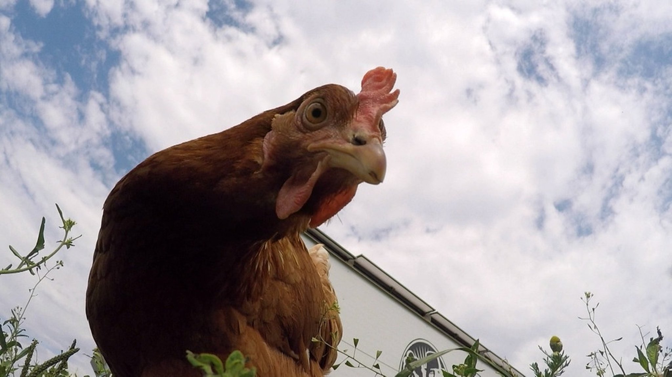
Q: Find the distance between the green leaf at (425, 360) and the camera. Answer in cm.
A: 30.7 cm
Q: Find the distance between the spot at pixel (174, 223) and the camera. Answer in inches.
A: 17.9 in
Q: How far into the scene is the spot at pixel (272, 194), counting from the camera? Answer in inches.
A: 17.1 in
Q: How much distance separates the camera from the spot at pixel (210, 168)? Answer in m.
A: 0.451 m
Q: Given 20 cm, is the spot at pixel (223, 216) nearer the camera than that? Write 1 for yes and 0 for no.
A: 0
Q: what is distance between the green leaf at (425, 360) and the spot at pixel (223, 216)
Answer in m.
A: 0.200 m
